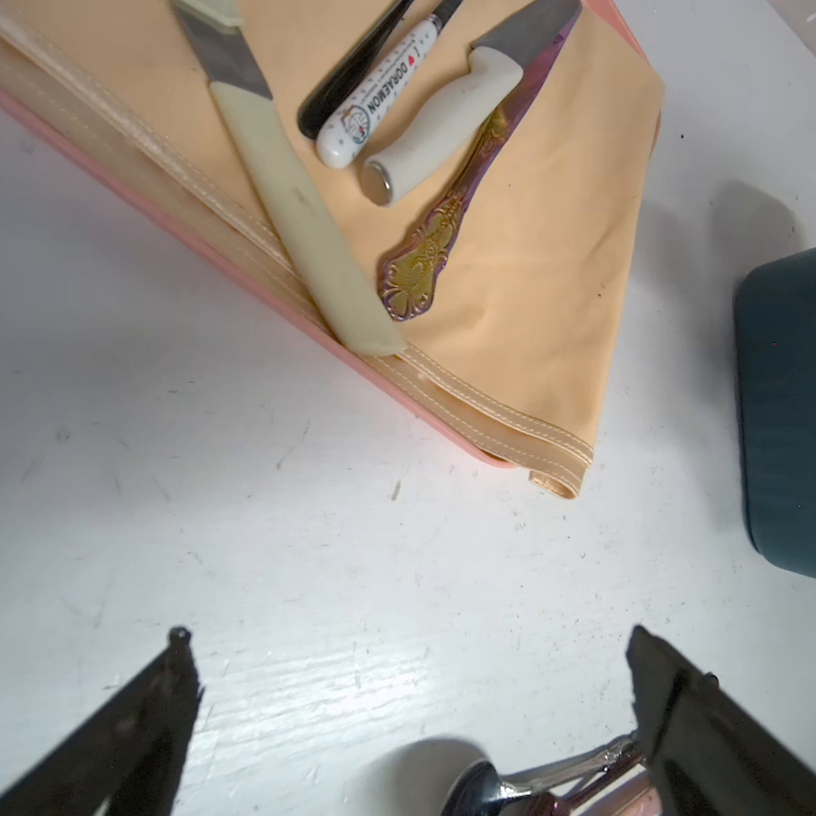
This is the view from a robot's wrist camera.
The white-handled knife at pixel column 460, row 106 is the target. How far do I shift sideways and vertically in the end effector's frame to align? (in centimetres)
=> 2.0 cm right, then 10.5 cm up
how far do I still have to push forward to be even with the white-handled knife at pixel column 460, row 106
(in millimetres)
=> Approximately 168 mm
